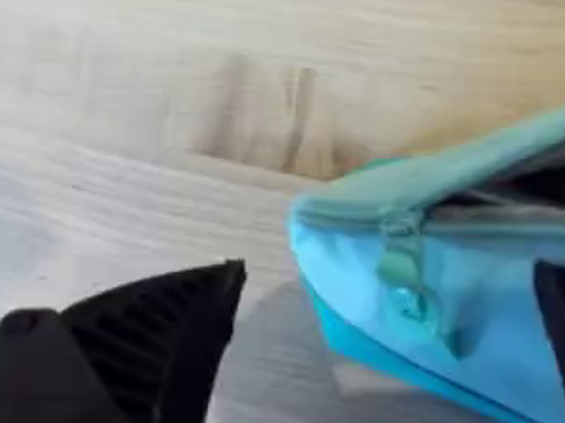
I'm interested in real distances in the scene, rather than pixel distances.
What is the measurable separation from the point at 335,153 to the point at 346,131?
0.01 m

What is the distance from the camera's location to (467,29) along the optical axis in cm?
27.4

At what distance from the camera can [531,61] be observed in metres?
0.26

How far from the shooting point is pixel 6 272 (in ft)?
1.02

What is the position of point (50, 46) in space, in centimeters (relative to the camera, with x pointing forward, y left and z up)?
(33.0, 10.3, 7.4)

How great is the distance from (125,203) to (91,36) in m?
0.08

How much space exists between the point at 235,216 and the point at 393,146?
0.231 feet

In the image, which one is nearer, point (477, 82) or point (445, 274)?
point (445, 274)

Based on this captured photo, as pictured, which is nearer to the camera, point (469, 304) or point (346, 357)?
point (469, 304)

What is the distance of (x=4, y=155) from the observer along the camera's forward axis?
1.063 ft

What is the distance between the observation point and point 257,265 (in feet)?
0.92

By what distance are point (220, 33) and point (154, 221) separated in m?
0.09

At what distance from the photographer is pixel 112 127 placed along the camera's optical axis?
12.27 inches

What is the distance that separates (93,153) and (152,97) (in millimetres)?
35

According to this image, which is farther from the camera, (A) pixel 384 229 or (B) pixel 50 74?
(B) pixel 50 74

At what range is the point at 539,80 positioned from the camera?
26.1cm

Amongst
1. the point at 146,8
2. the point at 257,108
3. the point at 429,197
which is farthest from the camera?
the point at 146,8

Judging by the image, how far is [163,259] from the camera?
11.47 inches

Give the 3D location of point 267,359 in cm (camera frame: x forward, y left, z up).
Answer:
(27.0, 0.5, -5.7)

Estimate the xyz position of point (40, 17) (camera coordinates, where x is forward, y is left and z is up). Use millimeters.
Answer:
(335, 108, 88)

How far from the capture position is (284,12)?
300 millimetres

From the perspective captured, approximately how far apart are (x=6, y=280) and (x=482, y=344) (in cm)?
20.4

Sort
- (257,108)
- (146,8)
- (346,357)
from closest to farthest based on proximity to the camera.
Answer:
(346,357) < (257,108) < (146,8)
